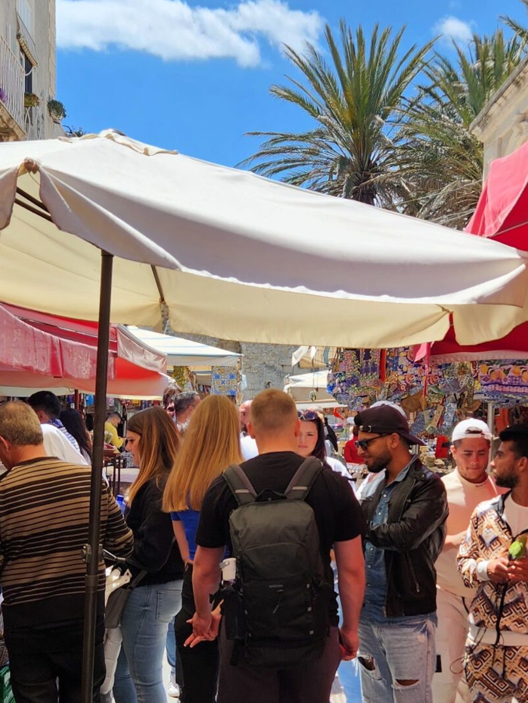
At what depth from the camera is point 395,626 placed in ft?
14.6

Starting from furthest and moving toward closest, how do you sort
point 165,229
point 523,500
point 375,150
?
point 375,150, point 523,500, point 165,229

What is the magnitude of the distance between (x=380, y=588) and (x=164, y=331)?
201 centimetres

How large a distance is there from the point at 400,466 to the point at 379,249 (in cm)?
177

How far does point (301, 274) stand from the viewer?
3.08m

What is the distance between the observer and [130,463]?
21.2m

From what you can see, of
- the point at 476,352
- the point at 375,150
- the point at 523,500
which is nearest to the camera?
the point at 523,500

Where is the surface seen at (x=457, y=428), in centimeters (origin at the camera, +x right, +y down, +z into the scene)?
(118, 48, 574)

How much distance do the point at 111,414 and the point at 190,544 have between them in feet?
67.1

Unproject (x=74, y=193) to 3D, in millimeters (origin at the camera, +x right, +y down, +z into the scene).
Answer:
(-598, -483, 3141)

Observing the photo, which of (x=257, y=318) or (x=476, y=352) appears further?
(x=476, y=352)

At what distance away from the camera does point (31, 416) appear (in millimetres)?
4395

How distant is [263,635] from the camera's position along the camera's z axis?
3749 mm

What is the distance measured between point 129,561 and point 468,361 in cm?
419

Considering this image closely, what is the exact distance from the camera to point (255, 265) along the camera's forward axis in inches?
122

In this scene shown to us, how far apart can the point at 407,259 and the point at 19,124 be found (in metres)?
15.2

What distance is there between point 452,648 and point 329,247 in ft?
11.2

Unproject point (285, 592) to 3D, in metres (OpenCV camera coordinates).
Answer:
(0.09, 0.98, 3.72)

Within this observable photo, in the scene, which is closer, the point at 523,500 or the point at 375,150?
the point at 523,500

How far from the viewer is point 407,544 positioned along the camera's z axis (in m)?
4.36

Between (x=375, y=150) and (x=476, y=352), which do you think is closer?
(x=476, y=352)

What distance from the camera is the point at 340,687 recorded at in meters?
7.19

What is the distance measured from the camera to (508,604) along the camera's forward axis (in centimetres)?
445
